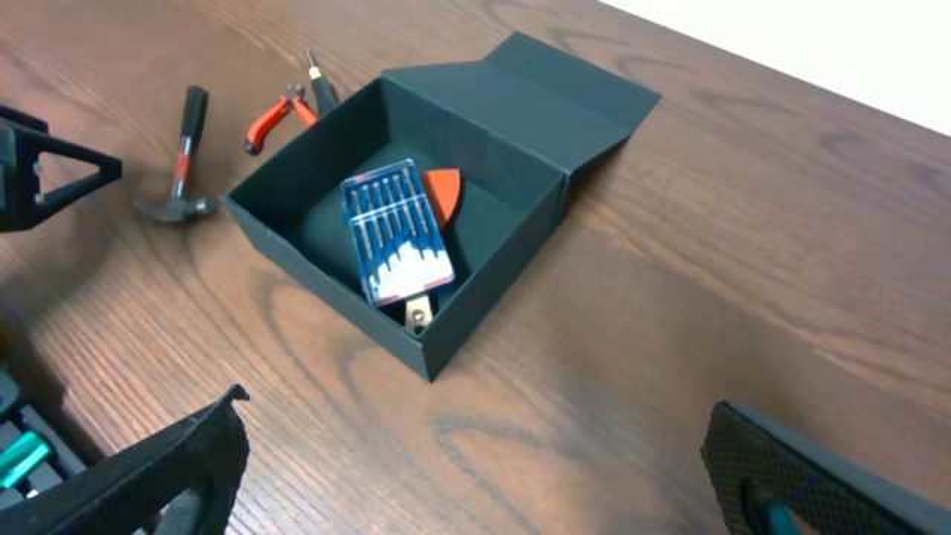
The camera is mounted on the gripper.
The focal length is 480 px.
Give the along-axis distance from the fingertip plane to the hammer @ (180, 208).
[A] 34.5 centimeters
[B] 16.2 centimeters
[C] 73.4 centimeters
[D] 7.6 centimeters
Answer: A
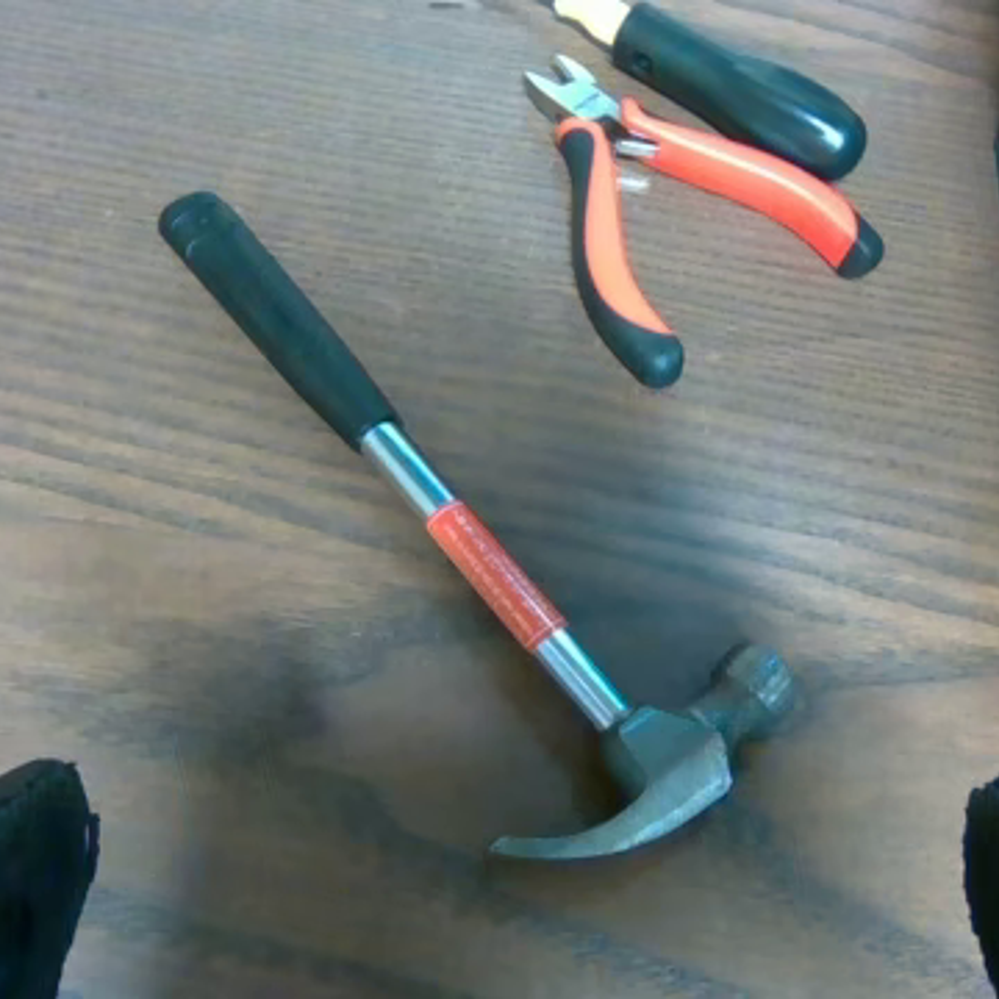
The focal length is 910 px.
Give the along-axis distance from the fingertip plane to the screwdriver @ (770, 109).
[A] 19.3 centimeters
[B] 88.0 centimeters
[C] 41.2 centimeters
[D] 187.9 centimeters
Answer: A
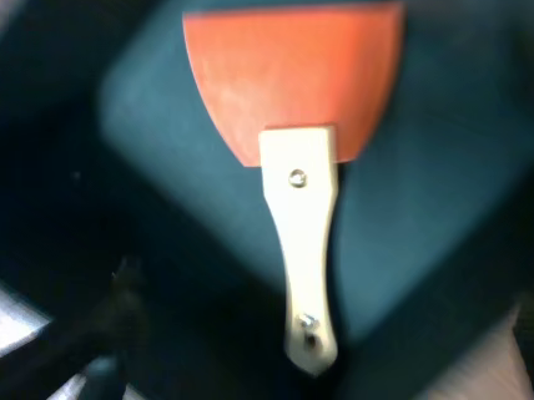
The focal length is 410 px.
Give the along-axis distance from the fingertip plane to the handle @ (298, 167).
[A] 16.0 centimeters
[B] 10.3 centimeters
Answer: B
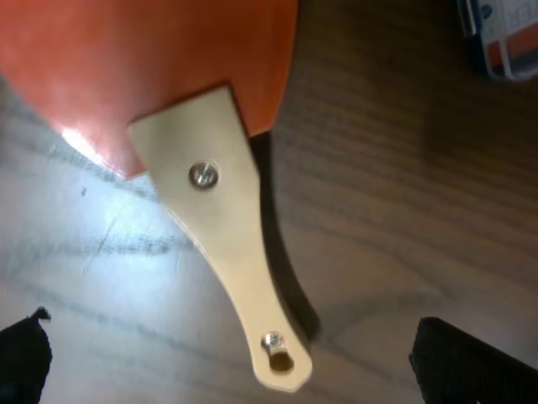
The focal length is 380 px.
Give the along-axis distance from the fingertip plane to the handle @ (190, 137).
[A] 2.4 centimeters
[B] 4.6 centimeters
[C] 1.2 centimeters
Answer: B
